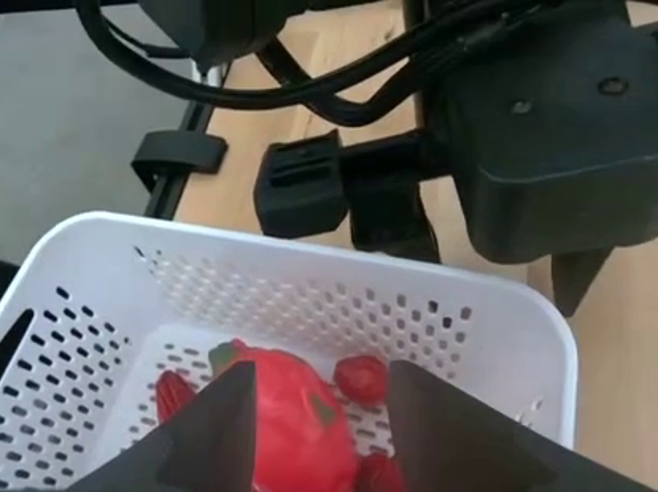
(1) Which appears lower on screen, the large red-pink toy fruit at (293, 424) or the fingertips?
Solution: the large red-pink toy fruit at (293, 424)
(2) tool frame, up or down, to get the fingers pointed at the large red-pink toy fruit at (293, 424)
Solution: down
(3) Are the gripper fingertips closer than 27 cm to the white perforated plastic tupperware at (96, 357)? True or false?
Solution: true
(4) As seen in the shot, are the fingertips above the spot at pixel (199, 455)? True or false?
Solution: true
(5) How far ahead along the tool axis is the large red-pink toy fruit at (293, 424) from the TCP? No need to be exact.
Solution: 7 cm
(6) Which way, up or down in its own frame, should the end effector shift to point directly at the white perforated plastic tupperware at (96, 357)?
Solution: down
